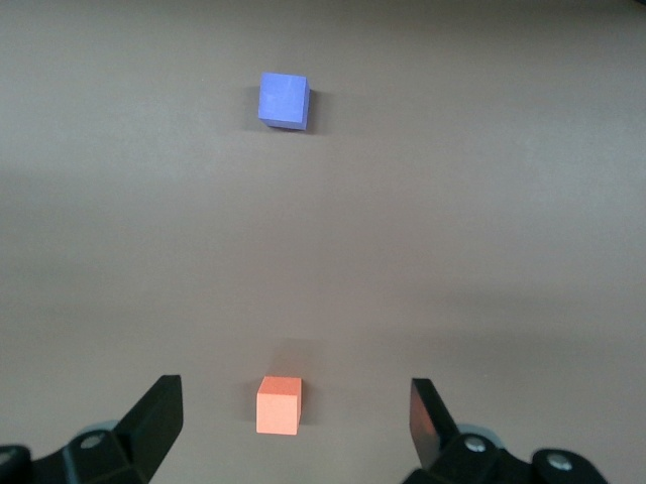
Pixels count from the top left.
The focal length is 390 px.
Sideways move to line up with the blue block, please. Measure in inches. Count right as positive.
-1.6

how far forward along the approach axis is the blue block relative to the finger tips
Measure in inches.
15.1

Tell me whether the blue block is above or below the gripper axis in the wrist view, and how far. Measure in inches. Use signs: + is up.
7.9

